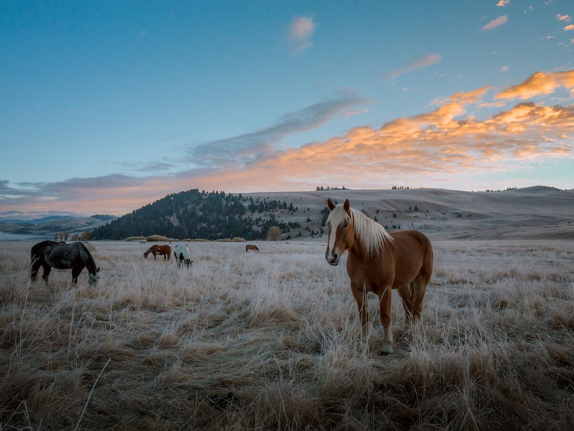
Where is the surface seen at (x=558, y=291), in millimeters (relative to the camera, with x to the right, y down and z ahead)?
(6809, 1925, 7399)

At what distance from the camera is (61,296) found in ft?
19.7

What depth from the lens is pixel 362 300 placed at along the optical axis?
4.50m

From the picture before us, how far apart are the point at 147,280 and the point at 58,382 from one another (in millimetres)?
5633

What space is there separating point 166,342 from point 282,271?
281 inches

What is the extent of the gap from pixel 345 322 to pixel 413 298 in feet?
5.25

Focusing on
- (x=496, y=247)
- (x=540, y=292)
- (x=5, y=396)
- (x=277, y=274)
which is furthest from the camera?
(x=496, y=247)

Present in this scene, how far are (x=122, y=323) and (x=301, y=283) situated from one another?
5.45 metres

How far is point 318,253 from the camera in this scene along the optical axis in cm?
2416

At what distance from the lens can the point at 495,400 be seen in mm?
2863

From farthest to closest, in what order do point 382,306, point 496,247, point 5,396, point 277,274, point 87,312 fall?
1. point 496,247
2. point 277,274
3. point 87,312
4. point 382,306
5. point 5,396

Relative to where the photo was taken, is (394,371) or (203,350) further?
(203,350)

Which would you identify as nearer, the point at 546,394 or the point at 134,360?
the point at 546,394

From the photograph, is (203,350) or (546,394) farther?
(203,350)

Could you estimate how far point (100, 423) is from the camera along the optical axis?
2.52 meters

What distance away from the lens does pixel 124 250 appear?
22.8 metres

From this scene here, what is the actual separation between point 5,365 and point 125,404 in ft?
5.70

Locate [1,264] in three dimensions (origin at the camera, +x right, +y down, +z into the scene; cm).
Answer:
(-1060, 185, 1026)

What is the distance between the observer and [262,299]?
622 cm

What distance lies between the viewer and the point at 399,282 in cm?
484

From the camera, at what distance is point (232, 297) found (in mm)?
6949

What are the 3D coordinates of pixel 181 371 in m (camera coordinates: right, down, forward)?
(-1.22, 1.81, 3.27)

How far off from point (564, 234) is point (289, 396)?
5403 centimetres
